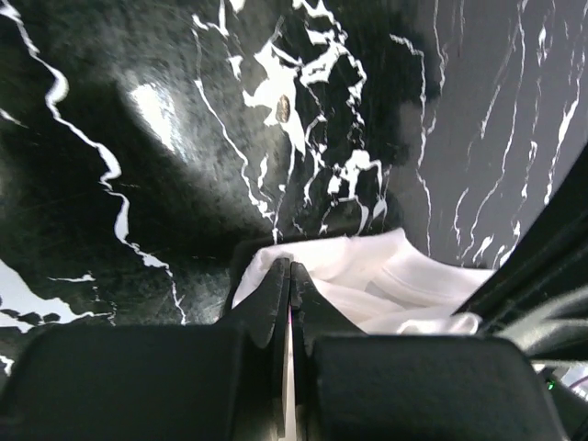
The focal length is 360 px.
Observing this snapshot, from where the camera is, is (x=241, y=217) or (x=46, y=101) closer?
(x=46, y=101)

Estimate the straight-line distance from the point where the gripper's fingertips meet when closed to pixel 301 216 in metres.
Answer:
0.023

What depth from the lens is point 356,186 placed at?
15.9cm

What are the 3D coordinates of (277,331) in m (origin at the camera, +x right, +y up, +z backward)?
(-0.004, -0.026, -0.087)

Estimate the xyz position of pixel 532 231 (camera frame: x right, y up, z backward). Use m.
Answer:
(0.083, -0.003, -0.125)

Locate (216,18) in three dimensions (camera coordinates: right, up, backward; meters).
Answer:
(-0.023, 0.059, -0.102)

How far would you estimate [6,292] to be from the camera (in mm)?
101

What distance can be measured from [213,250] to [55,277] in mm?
50

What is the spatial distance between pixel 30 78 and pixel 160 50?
0.105 feet

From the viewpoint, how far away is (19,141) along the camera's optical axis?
0.292 feet

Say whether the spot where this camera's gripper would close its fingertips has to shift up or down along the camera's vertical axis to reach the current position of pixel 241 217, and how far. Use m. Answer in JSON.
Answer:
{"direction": "up", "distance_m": 0.022}

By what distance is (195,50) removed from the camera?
102mm

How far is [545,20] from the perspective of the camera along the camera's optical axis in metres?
0.186

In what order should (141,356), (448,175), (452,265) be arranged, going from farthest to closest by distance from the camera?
(452,265) → (448,175) → (141,356)

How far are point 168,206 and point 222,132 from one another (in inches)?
1.17

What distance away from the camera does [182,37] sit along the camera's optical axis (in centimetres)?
9.9

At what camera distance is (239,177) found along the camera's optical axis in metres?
0.127

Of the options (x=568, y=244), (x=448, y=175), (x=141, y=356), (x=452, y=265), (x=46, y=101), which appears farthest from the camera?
(x=452, y=265)

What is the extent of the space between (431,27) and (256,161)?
0.093m

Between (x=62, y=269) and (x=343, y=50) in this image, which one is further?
(x=343, y=50)

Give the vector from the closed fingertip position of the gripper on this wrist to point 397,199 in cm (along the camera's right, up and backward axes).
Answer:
(5.3, 3.1, -3.0)

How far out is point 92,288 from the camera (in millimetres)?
114

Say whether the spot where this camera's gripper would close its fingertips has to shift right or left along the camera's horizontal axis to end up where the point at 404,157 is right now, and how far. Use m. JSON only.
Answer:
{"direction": "right", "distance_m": 0.054}

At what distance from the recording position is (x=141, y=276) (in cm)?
12.2

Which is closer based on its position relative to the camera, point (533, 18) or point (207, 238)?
point (207, 238)

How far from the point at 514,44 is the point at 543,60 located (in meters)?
0.034

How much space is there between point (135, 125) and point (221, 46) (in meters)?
0.035
